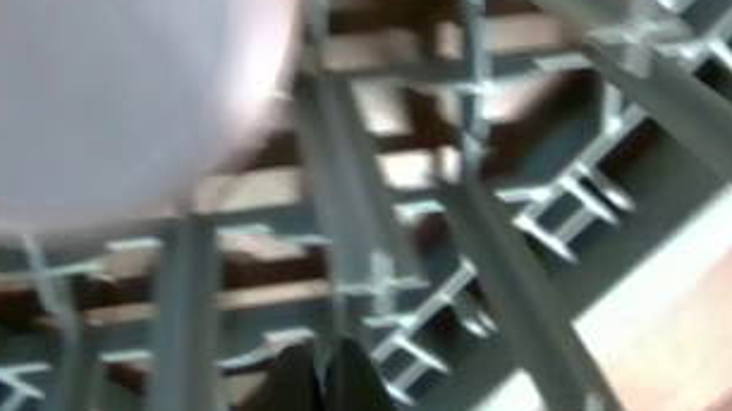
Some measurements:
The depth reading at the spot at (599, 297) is 223 mm.
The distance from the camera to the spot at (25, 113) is 88 mm.
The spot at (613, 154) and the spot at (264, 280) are 108 mm apart.
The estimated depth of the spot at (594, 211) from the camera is 223 mm.
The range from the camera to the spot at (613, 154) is 228 mm.
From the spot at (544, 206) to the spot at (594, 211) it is 14 mm.
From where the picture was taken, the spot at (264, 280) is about 233 mm away.
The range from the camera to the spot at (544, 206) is 226 mm.
